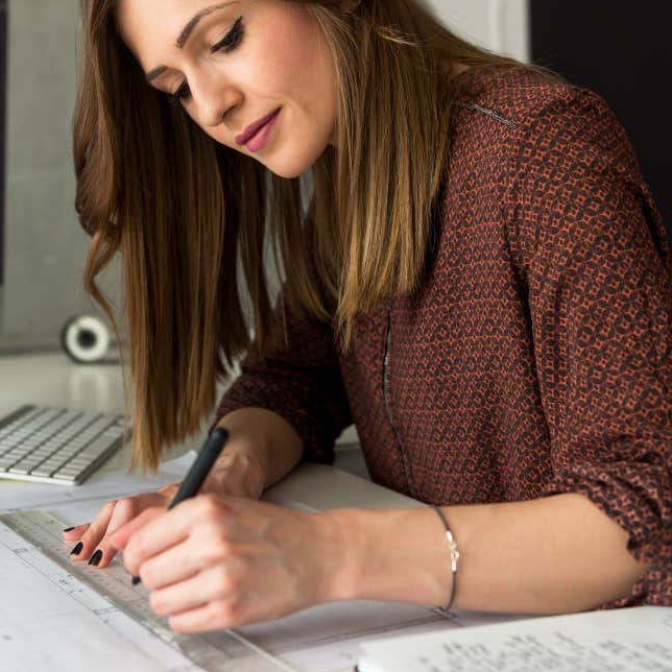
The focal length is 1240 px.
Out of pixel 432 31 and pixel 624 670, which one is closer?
pixel 624 670

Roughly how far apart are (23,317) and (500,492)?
127 cm

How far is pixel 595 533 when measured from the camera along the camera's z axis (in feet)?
2.74

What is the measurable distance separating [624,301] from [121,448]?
27.7 inches

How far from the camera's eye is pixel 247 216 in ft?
4.60

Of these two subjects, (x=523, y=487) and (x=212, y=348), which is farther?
(x=212, y=348)

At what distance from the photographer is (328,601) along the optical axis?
80 cm

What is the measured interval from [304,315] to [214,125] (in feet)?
1.05

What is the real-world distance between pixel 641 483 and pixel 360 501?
0.38 metres

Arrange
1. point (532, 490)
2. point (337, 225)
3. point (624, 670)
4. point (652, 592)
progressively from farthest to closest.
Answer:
point (337, 225) > point (532, 490) > point (652, 592) > point (624, 670)

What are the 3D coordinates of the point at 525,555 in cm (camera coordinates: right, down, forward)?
(13, 15, 83)

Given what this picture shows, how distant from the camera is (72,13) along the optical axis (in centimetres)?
214

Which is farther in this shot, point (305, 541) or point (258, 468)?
point (258, 468)

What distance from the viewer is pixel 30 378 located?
191cm

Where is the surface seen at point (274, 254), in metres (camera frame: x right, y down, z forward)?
(-0.07, -0.09, 1.41)

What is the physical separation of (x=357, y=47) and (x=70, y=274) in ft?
3.90

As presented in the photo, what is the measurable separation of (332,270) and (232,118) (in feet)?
0.91

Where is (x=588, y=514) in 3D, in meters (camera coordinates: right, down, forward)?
(0.17, 0.12, 0.84)

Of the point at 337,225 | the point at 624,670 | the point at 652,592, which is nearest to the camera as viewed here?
the point at 624,670

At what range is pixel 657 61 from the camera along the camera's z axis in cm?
254

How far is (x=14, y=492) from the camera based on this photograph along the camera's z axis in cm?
120

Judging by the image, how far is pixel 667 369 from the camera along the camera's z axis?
875 millimetres

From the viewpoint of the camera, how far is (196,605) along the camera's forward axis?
77 cm
